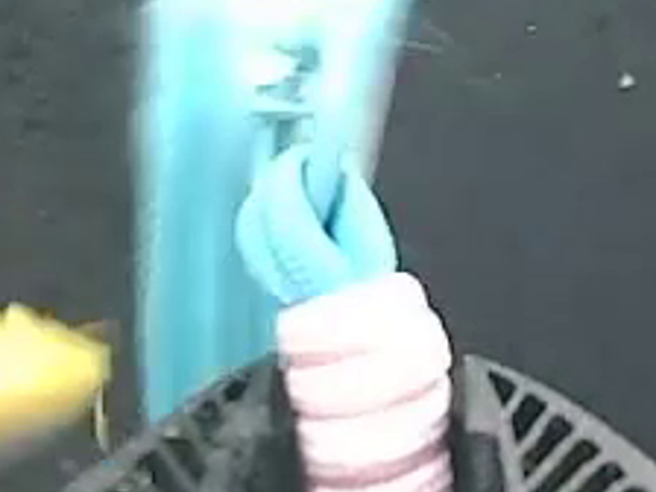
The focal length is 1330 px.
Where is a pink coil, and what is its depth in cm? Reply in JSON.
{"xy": [364, 347], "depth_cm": 12.4}
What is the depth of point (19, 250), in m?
0.367
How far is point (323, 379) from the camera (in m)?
0.123
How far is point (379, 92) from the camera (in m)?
0.462
